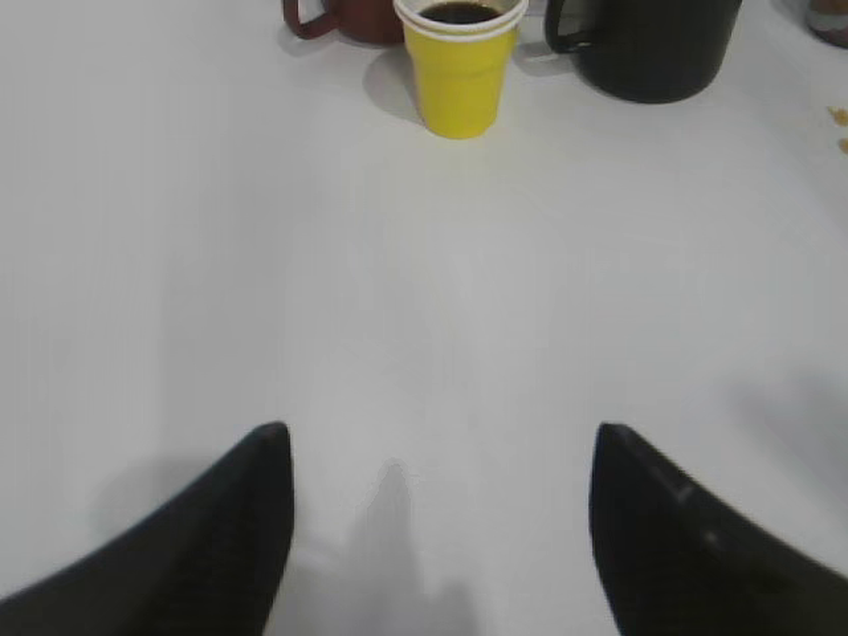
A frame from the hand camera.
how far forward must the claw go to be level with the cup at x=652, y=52 30.6 centimeters or so.
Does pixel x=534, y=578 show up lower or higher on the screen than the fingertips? In the photo, pixel x=534, y=578 appears lower than the fingertips.
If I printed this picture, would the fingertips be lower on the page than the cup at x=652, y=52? Yes.
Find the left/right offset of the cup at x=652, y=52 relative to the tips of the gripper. Maybe 12.7 centimeters right.
